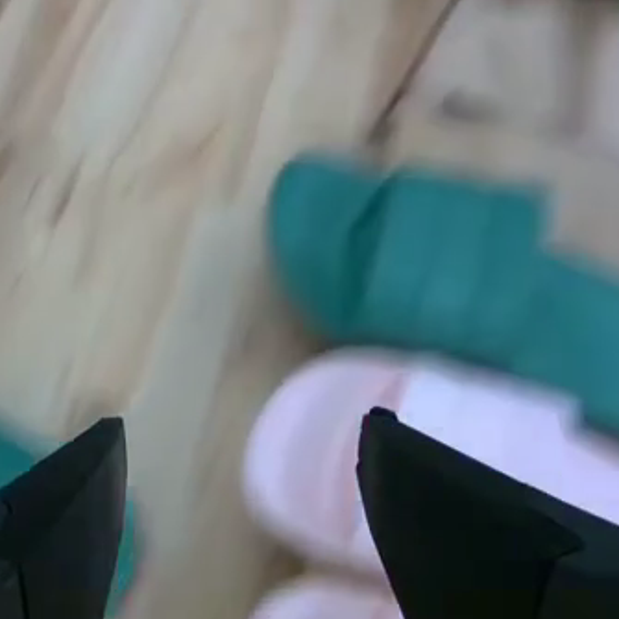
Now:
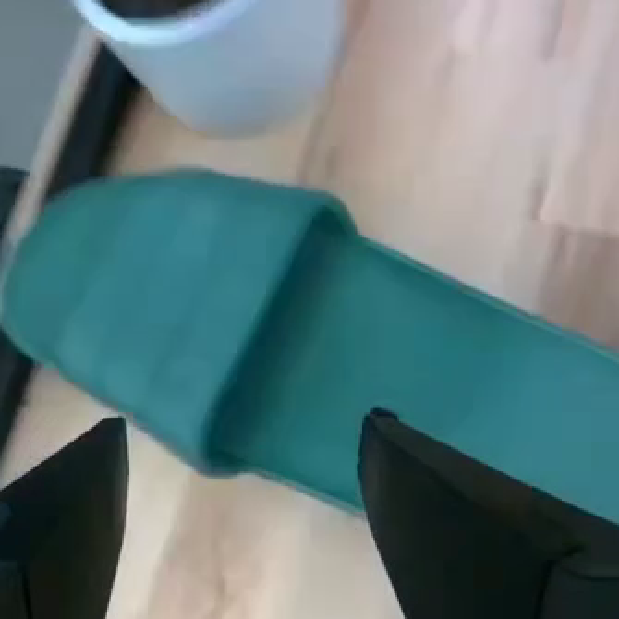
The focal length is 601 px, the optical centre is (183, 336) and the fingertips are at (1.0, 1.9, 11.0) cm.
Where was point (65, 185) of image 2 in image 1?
out of view
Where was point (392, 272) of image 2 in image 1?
out of view
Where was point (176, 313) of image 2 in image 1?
out of view
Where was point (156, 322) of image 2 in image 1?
out of view
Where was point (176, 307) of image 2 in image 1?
out of view
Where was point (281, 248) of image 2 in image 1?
out of view
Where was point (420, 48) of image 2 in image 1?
[4, 260]
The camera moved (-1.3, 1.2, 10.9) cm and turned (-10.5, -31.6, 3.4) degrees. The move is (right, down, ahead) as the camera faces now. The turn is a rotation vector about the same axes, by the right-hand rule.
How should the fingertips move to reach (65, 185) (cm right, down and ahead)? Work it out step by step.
In image 1: out of view, so can't triangulate
Estimated depth ≈ 28.9 cm
Right of the camera = (x - centre x) · depth / focal length = (65 - 183) · 28.9 / 601 = -5.7 cm
Down from the camera = (y - centre y) · depth / focal length = (185 - 336) · 28.9 / 601 = -7.3 cm
From the fingertips = (right, down, depth) - fingertips = (-5.7, -7.3, 28.9) - (1.0, 1.9, 11.0) = (-6.7, -9.2, 17.9) cm
Between the fingers? no
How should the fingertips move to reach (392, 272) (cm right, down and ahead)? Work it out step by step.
In image 1: out of view, so can't triangulate
Estimated depth ≈ 21.1 cm
Right of the camera = (x - centre x) · depth / focal length = (392 - 183) · 21.1 / 601 = 7.3 cm
Down from the camera = (y - centre y) · depth / focal length = (272 - 336) · 21.1 / 601 = -2.2 cm
From the fingertips = (right, down, depth) - fingertips = (7.3, -2.2, 21.1) - (1.0, 1.9, 11.0) = (6.3, -4.1, 10.1) cm
Between the fingers? no
